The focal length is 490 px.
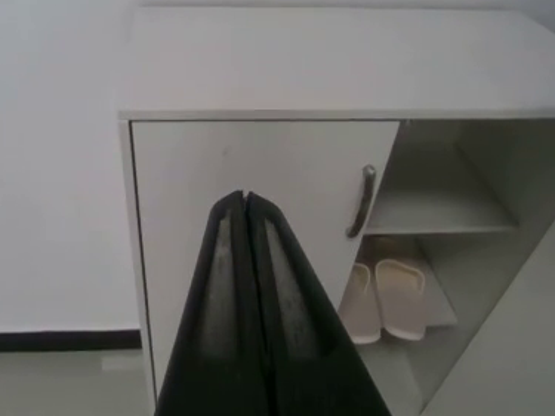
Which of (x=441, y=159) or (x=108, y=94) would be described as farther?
(x=441, y=159)

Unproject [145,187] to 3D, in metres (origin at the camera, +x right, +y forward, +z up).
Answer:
(-0.121, 0.429, 0.019)

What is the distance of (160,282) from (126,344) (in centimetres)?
60.0

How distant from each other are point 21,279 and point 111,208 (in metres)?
0.26

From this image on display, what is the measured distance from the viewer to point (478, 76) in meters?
0.52

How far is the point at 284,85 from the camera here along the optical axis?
453mm

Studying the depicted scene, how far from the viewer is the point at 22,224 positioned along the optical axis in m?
0.78

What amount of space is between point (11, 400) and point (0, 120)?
0.61 m

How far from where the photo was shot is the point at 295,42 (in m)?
0.54

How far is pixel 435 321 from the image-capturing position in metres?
0.82

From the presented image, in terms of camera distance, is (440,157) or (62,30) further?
(440,157)

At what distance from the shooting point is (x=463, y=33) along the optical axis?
61.0 cm

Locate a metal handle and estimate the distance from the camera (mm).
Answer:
[363,202], 495 mm

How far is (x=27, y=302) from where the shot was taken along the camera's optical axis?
2.990 feet

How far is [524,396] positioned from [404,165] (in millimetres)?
372

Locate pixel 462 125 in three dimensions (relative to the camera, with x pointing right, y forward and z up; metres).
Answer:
(0.284, 0.812, 0.129)

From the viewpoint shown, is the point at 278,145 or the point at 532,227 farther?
the point at 532,227

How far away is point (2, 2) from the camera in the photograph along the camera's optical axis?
0.57m

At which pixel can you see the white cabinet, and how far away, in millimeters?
(355, 61), 512 millimeters
